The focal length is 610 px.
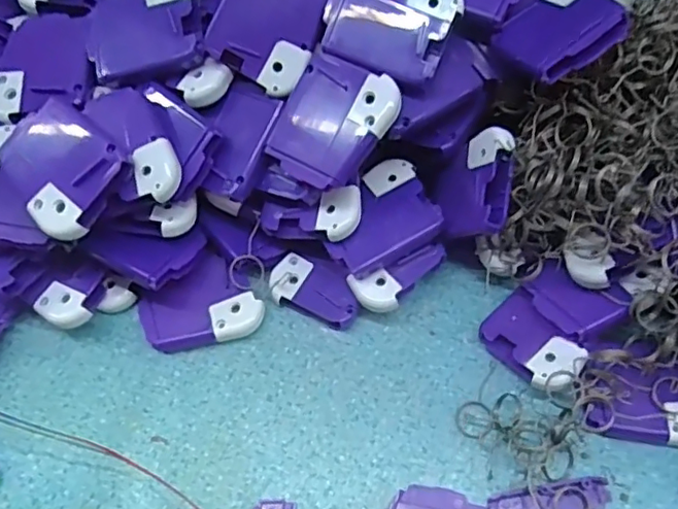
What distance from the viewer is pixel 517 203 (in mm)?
293

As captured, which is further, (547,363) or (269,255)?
(269,255)

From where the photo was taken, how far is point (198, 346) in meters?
0.330

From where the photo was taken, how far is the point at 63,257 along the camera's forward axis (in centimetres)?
33.4

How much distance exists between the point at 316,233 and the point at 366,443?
0.356ft

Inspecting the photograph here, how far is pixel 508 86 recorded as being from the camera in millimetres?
328

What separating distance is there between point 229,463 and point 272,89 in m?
0.188

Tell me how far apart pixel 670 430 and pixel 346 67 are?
0.234 m

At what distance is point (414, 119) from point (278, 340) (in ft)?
0.450

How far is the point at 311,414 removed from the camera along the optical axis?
30.9 centimetres

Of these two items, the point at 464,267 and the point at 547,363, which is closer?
the point at 547,363

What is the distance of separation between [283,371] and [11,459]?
14.0 cm

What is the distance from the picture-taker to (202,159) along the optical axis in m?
0.311

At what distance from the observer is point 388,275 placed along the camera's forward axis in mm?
316

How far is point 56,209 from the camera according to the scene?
294 millimetres

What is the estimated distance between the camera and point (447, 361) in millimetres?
315

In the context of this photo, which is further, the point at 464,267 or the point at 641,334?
the point at 464,267

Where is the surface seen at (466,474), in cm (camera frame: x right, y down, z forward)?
(6.1, 10.6, 28.7)

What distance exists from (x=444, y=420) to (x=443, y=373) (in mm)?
25

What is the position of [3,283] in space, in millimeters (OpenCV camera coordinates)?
(-170, 15, 320)

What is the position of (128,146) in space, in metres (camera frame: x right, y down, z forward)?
(-0.103, -0.052, 0.305)
